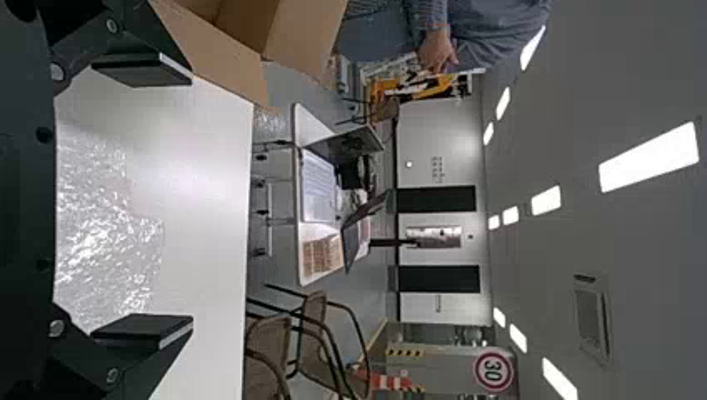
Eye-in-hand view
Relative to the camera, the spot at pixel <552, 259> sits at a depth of 4.85 m.
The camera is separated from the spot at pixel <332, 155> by 1.37 m.
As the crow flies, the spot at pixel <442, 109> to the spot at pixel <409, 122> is 0.96 m.
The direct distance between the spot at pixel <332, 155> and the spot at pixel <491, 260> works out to 9.03 m.
